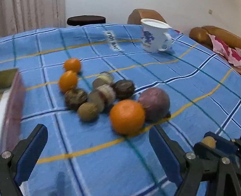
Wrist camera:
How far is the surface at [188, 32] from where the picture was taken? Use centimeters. Depth: 242.9 centimeters.
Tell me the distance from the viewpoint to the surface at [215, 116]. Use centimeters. The depth is 22.1 centimeters.
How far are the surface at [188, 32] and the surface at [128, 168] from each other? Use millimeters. Somewhere around 3031 millimeters.
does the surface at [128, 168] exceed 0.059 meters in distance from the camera yes
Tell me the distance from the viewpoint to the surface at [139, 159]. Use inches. About 6.2 inches.
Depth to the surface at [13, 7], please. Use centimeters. The depth is 85.2 centimeters.
